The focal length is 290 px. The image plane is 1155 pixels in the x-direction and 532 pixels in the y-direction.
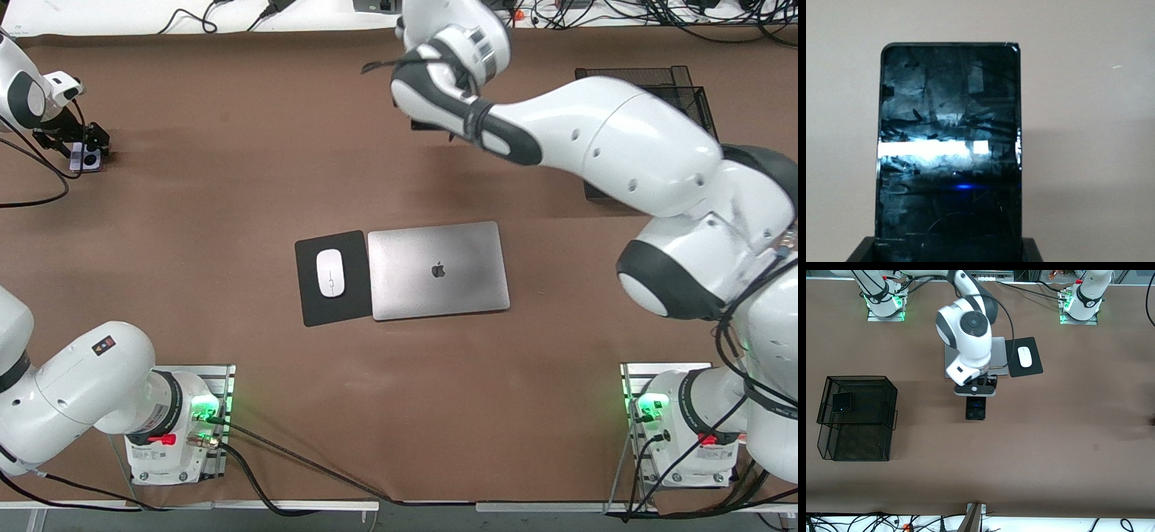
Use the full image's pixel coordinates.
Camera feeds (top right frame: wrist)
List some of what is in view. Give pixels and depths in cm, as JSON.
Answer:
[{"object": "slab phone", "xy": [949, 181], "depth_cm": 13.8}]

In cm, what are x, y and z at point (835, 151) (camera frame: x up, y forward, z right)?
(-2.8, 37.3, -18.9)

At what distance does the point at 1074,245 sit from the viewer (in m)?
0.384

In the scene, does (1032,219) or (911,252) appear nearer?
(911,252)

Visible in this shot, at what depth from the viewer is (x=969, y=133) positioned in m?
0.141

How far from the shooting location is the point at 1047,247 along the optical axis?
1.253 feet

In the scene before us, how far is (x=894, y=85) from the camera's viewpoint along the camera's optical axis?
0.471 feet

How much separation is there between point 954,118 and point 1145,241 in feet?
1.217

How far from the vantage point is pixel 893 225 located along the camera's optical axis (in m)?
0.135

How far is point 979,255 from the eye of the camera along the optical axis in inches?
5.25

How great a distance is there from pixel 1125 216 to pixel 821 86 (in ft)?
1.428

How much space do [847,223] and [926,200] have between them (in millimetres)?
291

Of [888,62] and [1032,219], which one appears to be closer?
[888,62]

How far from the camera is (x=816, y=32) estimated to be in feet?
1.233

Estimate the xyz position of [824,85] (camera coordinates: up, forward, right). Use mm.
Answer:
(59, 374, -204)

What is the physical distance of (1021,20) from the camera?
0.387m

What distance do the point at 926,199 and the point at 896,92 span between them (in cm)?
5.4

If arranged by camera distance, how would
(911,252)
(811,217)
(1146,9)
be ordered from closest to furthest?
1. (911,252)
2. (811,217)
3. (1146,9)
